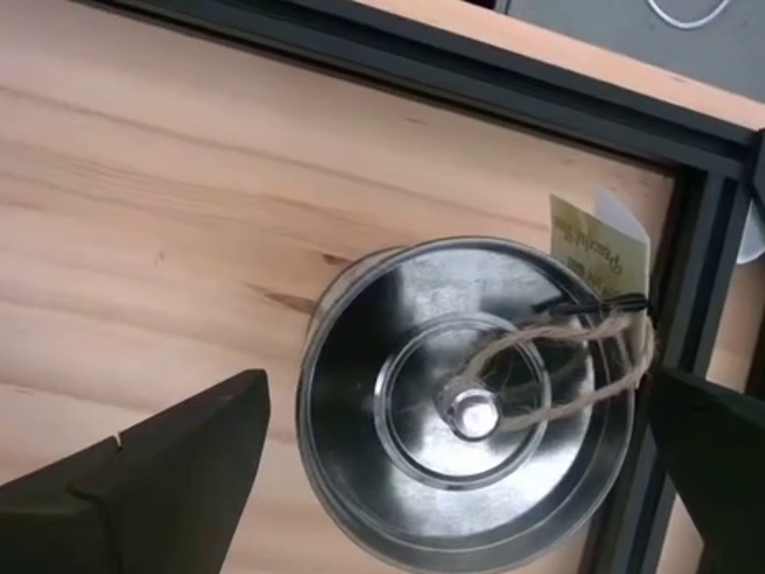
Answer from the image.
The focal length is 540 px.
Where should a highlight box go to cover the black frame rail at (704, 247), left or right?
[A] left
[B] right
[B] right
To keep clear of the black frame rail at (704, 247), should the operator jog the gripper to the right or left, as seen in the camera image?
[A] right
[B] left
[B] left
